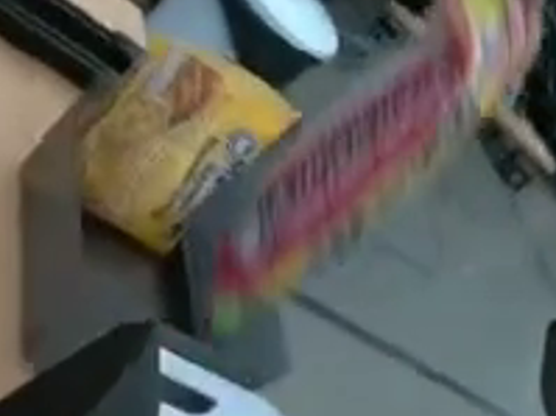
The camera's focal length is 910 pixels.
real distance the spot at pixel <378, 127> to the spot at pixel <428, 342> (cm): 321
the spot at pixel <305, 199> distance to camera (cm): 25
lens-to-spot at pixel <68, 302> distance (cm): 48
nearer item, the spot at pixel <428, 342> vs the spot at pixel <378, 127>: spot at pixel <378, 127>
